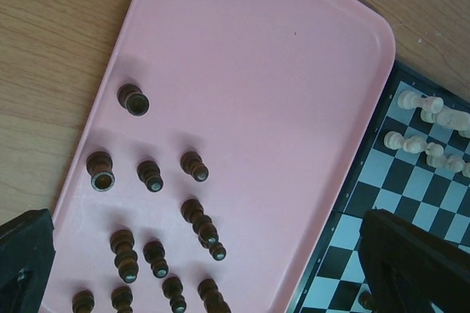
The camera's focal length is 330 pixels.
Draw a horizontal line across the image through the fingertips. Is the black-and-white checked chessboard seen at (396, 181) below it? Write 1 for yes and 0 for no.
0.

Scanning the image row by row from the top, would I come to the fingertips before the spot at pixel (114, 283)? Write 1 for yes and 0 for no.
1.

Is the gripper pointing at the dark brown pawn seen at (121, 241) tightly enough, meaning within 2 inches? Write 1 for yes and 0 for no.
0

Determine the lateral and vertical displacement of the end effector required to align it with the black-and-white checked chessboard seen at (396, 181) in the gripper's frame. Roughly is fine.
You'd move 7 inches right and 5 inches down.

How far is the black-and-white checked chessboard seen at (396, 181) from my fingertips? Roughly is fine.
11 inches from the fingertips.

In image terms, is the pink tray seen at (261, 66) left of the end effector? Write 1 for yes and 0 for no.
0

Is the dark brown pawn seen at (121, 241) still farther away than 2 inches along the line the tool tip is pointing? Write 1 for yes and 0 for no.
1

